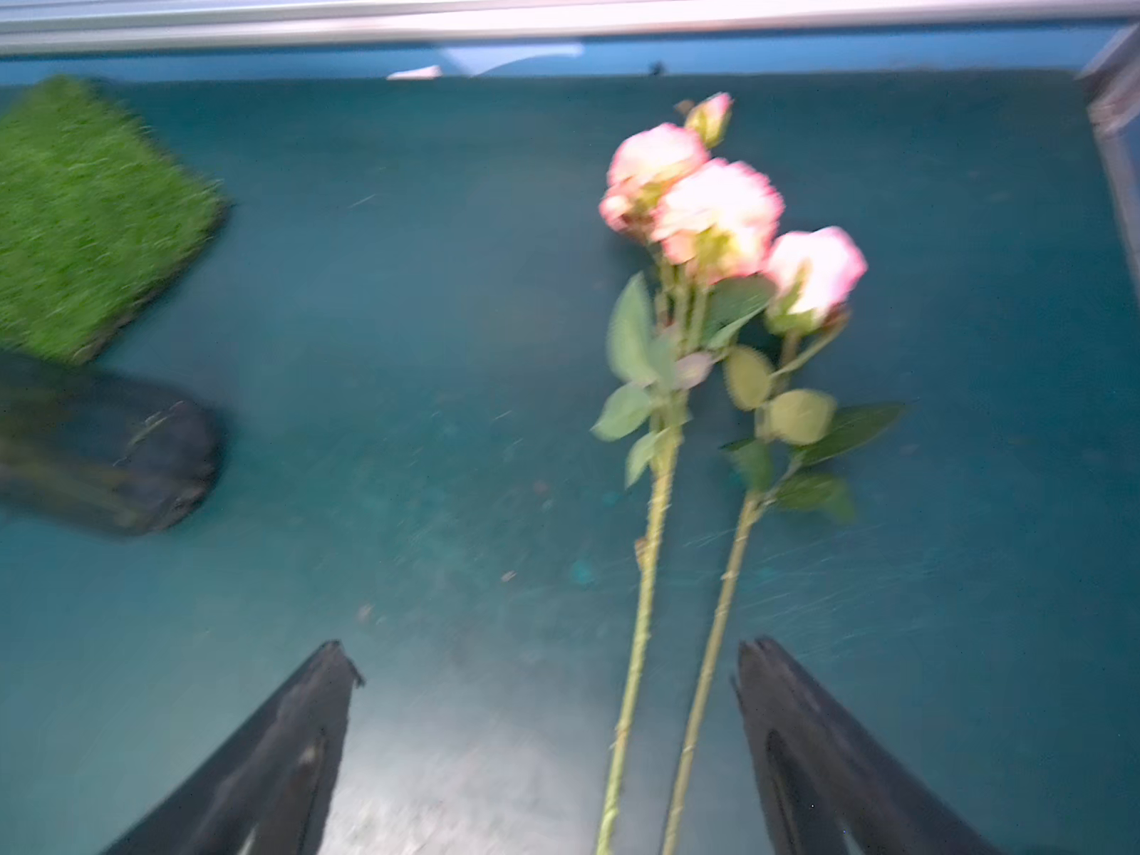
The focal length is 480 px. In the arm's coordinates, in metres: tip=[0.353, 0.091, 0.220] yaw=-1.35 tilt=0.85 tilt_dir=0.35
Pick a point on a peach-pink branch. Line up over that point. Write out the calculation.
Peach-pink branch: pixel (703, 200)
Spot straight below the gripper: (585, 639)
Gap right in the image ~ 0.082 m
Gap up in the image ~ 0.233 m
Image right, in the arm's axes = (cos(yaw), sin(yaw)) = (cos(-1.35), sin(-1.35)) = (0.219, -0.976)
Image up, in the arm's axes = (-sin(yaw), cos(yaw)) = (0.976, 0.219)
Move = gap right * image right + gap up * image up = 0.082 * (0.219, -0.976) + 0.233 * (0.976, 0.219) = (0.245, -0.029) m
Target = tip + move = (0.353, 0.091) + (0.245, -0.029) = (0.598, 0.062) m
Distance to move = sqrt(0.245**2 + (-0.029)**2) = 0.247 m
Already lined up (within 0.02 m)? 0.247 >= 0.02, so no
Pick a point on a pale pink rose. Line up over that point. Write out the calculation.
Pale pink rose: pixel (813, 267)
Spot straight below the gripper: (585, 639)
Gap right in the image ~ 0.144 m
Gap up in the image ~ 0.196 m
Image right, in the arm's axes = (cos(yaw), sin(yaw)) = (cos(-1.35), sin(-1.35)) = (0.219, -0.976)
Image up, in the arm's axes = (-sin(yaw), cos(yaw)) = (0.976, 0.219)
Move = gap right * image right + gap up * image up = 0.144 * (0.219, -0.976) + 0.196 * (0.976, 0.219) = (0.223, -0.098) m
Target = tip + move = (0.353, 0.091) + (0.223, -0.098) = (0.576, -0.007) m
Distance to move = sqrt(0.223**2 + (-0.098)**2) = 0.244 m
Already lined up (within 0.02 m)? 0.244 >= 0.02, so no
